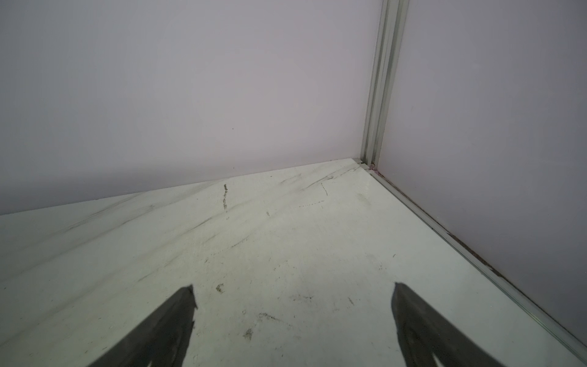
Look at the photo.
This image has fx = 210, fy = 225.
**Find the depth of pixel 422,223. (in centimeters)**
29.3

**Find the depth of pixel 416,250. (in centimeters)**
25.5

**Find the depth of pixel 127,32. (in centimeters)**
29.4

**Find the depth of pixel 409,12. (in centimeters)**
34.8

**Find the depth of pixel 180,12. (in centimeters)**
30.0

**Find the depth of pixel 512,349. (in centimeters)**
17.1

